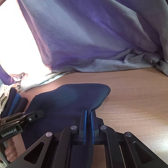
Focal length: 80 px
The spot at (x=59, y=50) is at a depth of 10.5 in.
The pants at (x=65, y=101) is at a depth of 6.1 in.
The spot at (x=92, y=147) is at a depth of 3.4 in.
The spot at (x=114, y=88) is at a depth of 8.7 in.
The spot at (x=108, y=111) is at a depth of 7.0 in.
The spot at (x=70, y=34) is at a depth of 8.6 in.
